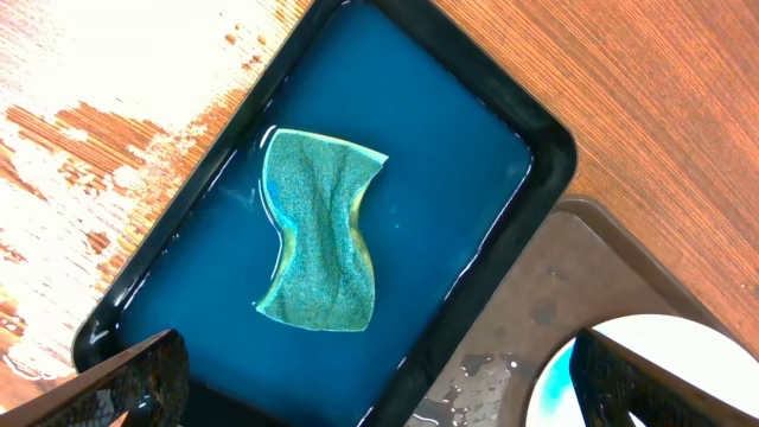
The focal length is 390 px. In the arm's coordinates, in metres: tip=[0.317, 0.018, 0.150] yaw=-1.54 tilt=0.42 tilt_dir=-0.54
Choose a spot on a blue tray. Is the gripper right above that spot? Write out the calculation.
Blue tray: at (451, 178)
Going straight down, the gripper lands at: (325, 249)
Error right in the image: about 0.088 m
Error up in the image: about 0.041 m
Image right, in the arm's axes = (cos(yaw), sin(yaw)) = (cos(-1.54), sin(-1.54)) = (0.031, -1.000)
Image up, in the arm's axes = (-sin(yaw), cos(yaw)) = (1.000, 0.031)
Move = error right * image right + error up * image up = 0.088 * (0.031, -1.000) + 0.041 * (1.000, 0.031) = (0.044, -0.087) m
Goal = tip + move = (0.317, 0.018) + (0.044, -0.087) = (0.361, -0.069) m
Length of the move = sqrt(0.044^2 + (-0.087)^2) = 0.097 m
Lined up (within 0.02 m)? 0.097 >= 0.02, so no
